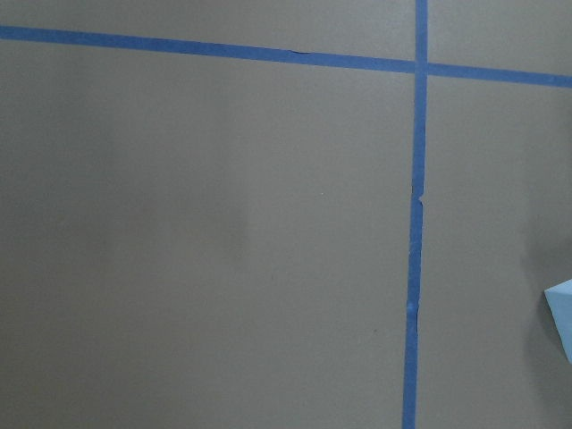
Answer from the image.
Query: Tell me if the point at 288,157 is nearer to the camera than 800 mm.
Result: Yes.
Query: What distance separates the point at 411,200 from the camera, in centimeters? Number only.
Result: 31.9
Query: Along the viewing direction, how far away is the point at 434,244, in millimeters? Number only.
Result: 318
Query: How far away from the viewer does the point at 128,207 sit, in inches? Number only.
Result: 11.7
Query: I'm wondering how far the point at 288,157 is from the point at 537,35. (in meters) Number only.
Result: 0.230
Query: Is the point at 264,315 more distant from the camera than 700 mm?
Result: No.
